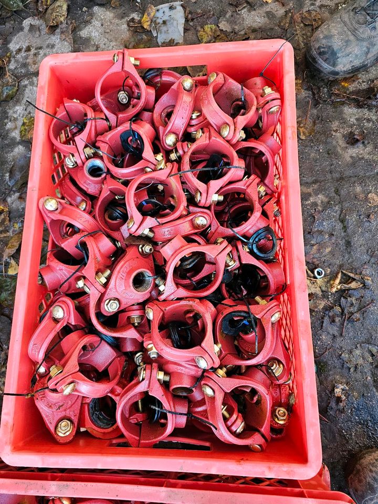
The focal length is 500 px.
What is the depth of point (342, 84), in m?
0.965
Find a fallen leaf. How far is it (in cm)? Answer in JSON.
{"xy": [211, 34], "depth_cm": 99.4}
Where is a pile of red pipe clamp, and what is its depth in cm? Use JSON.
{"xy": [164, 264], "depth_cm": 69.8}
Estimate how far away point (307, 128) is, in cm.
95.3
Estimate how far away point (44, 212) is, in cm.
70.7
